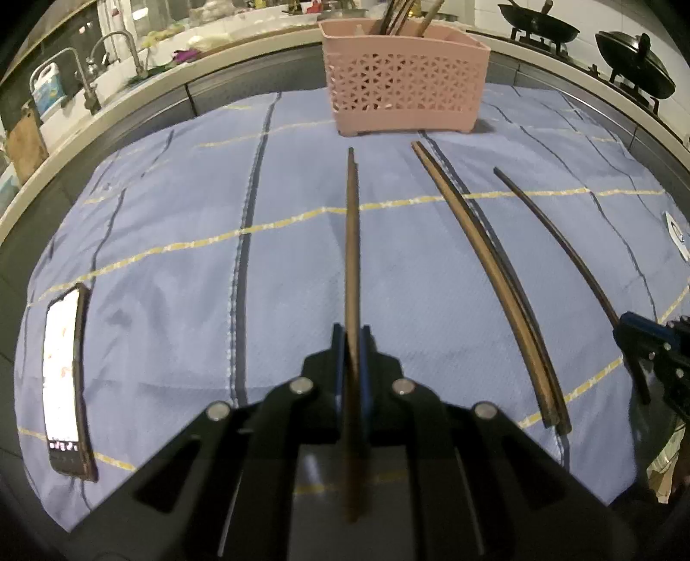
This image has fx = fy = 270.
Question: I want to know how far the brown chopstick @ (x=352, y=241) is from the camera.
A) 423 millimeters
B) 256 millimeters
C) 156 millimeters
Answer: C

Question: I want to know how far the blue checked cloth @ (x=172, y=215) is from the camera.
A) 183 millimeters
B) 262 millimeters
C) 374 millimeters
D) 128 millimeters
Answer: A

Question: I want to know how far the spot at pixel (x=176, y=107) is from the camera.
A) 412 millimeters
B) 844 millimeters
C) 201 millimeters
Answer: A

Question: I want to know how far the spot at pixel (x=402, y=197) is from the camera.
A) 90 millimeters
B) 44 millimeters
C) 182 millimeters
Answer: C

